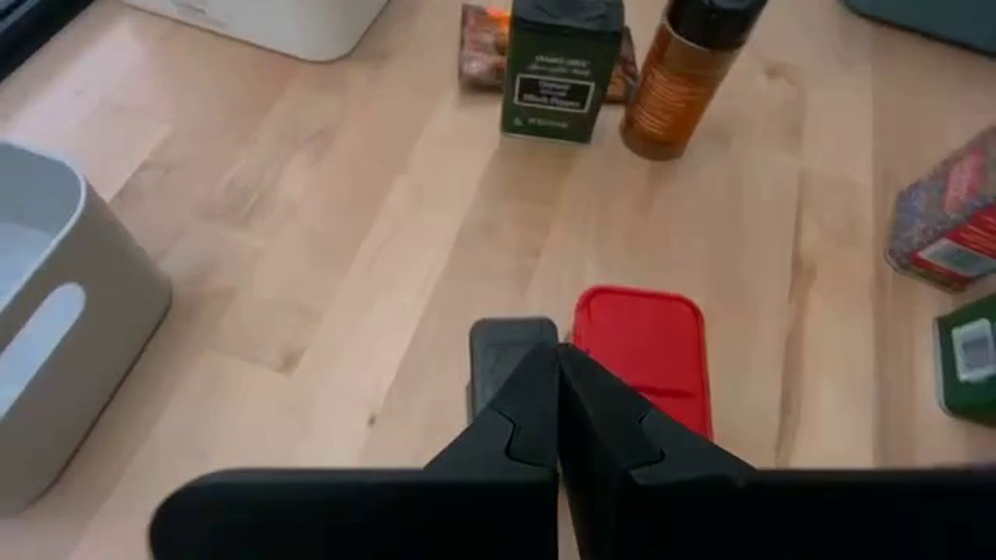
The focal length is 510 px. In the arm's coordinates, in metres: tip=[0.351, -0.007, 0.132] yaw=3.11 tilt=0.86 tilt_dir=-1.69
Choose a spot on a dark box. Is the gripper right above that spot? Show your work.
Dark box: pixel (511, 346)
Where the gripper would land: (494, 471)
Error right in the picture ≈ -0.001 m
Error up in the picture ≈ 0.028 m
Picture right, in the arm's axes = (cos(yaw), sin(yaw)) = (cos(3.11), sin(3.11)) = (-1.000, 0.032)
Picture up, in the arm's axes = (-sin(yaw), cos(yaw)) = (-0.032, -1.000)
Move = error right × picture right + error up × picture up = -0.001 × (-1.000, 0.032) + 0.028 × (-0.032, -1.000) = (0.000, -0.028) m
New position = tip + move = (0.351, -0.007) + (0.000, -0.028) = (0.351, -0.035) m
Distance to move = √(0.000² + (-0.028)²) = 0.028 m
Lined up (within 0.02 m)? 0.028 ≥ 0.02, so no
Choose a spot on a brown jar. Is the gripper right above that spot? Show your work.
Brown jar: pixel (680, 78)
Where the gripper would land: (494, 471)
Error right in the picture ≈ 0.091 m
Error up in the picture ≈ 0.187 m
Picture right, in the arm's axes = (cos(yaw), sin(yaw)) = (cos(3.11), sin(3.11)) = (-1.000, 0.032)
Picture up, in the arm's axes = (-sin(yaw), cos(yaw)) = (-0.032, -1.000)
Move = error right × picture right + error up × picture up = 0.091 × (-1.000, 0.032) + 0.187 × (-0.032, -1.000) = (-0.097, -0.184) m
New position = tip + move = (0.351, -0.007) + (-0.097, -0.184) = (0.254, -0.191) m
Distance to move = √((-0.097)² + (-0.184)²) = 0.208 m
Lined up (within 0.02 m)? 0.208 ≥ 0.02, so no
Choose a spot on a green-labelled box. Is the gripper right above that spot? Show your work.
Green-labelled box: pixel (550, 70)
Where the gripper would land: (494, 471)
Error right in the picture ≈ 0.023 m
Error up in the picture ≈ 0.196 m
Picture right, in the arm's axes = (cos(yaw), sin(yaw)) = (cos(3.11), sin(3.11)) = (-1.000, 0.032)
Picture up, in the arm's axes = (-sin(yaw), cos(yaw)) = (-0.032, -1.000)
Move = error right × picture right + error up × picture up = 0.023 × (-1.000, 0.032) + 0.196 × (-0.032, -1.000) = (-0.029, -0.195) m
New position = tip + move = (0.351, -0.007) + (-0.029, -0.195) = (0.322, -0.202) m
Distance to move = √((-0.029)² + (-0.195)²) = 0.197 m
Lined up (within 0.02 m)? 0.197 ≥ 0.02, so no
